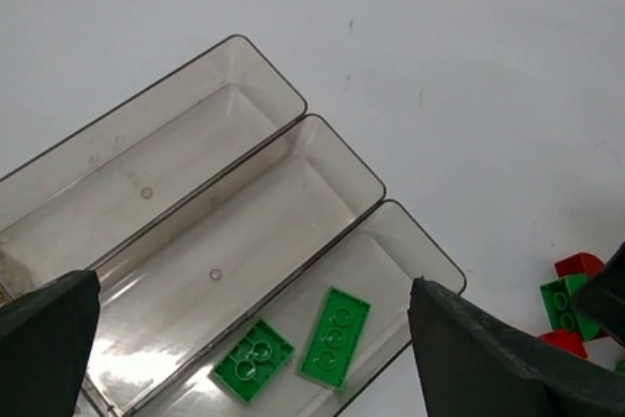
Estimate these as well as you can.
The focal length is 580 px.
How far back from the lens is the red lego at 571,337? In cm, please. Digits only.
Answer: 40.0
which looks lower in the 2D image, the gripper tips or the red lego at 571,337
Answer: the red lego at 571,337
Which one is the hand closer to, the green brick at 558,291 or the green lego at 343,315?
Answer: green lego
